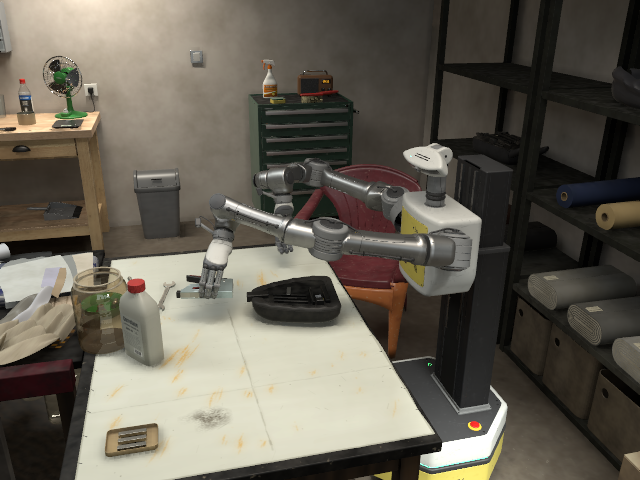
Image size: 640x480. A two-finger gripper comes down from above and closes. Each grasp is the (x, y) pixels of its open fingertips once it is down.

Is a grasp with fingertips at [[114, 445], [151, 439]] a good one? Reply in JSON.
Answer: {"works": true}

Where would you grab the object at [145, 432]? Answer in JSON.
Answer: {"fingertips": [[112, 446], [153, 438]]}

